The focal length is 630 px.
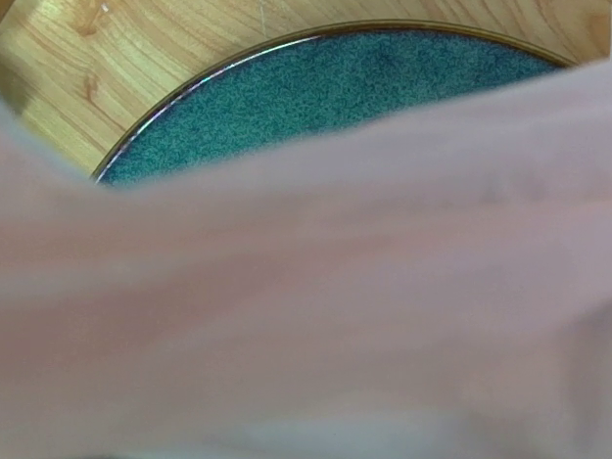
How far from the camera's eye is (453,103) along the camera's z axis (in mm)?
164

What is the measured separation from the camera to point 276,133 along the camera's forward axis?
0.186 metres

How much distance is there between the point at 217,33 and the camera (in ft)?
0.680

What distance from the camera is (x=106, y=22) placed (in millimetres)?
218

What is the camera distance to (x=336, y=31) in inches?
6.56

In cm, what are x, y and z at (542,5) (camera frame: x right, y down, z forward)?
(7.1, -6.7, 17.8)

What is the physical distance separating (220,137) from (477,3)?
0.284ft

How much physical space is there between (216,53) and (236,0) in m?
0.018

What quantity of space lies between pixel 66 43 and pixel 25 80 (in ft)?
0.063

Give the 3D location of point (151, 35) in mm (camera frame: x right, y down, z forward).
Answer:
(-49, -63, 214)

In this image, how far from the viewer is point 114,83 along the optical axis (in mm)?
219

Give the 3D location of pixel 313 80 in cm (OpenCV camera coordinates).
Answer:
(0.3, -4.1, 17.6)

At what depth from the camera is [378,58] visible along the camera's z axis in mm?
168

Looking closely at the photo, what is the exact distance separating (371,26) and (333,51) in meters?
0.013

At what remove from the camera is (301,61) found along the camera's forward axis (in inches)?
6.82

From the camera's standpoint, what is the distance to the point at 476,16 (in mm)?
184
